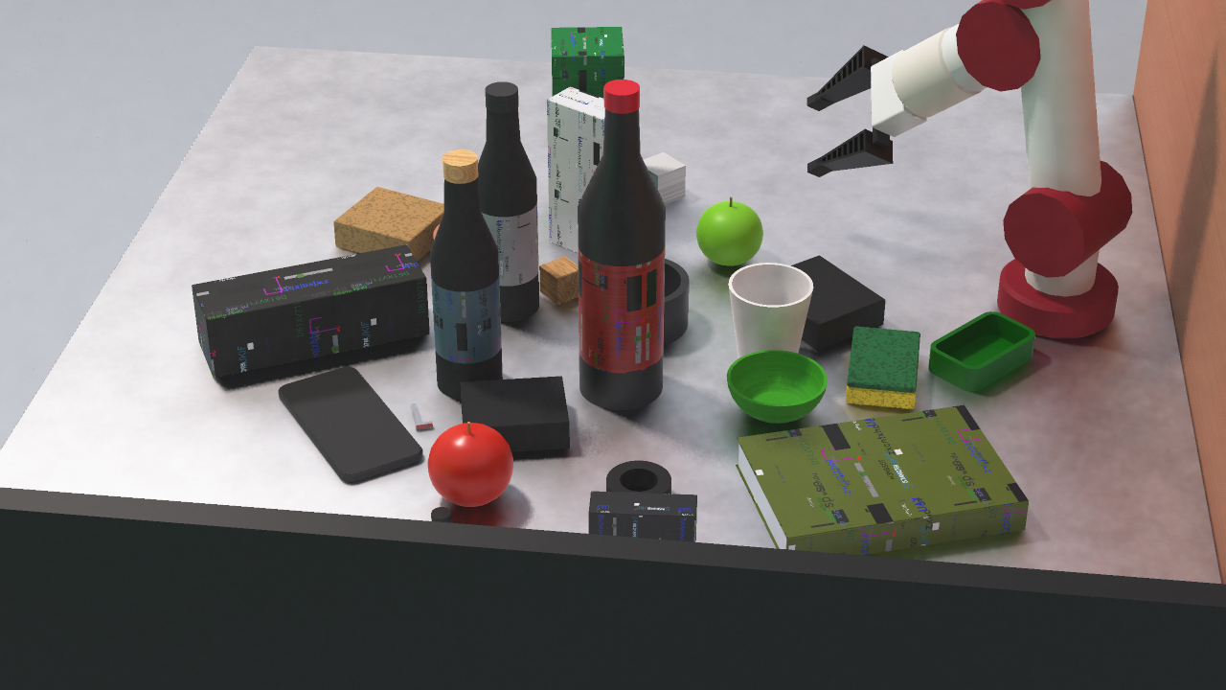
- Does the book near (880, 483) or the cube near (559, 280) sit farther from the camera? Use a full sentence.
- Of the book near (880, 483) and the cube near (559, 280), the more distant from the viewpoint is the cube.
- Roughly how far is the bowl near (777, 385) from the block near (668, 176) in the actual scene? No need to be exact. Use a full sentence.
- The real-world distance between the bowl near (777, 385) and the block near (668, 176) is approximately 0.4 m.
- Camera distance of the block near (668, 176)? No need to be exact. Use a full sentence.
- The block near (668, 176) sits 2.2 m from the camera.
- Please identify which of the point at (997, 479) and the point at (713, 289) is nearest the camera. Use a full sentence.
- Between the point at (997, 479) and the point at (713, 289), the one closer to the camera is the point at (997, 479).
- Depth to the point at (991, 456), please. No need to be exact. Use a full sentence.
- The z-distance from the camera to the point at (991, 456) is 1.8 m.
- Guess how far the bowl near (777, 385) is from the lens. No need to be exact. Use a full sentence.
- The range from the camera to the bowl near (777, 385) is 1.9 m.
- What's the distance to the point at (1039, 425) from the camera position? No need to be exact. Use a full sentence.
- The distance from the camera to the point at (1039, 425) is 1.9 m.
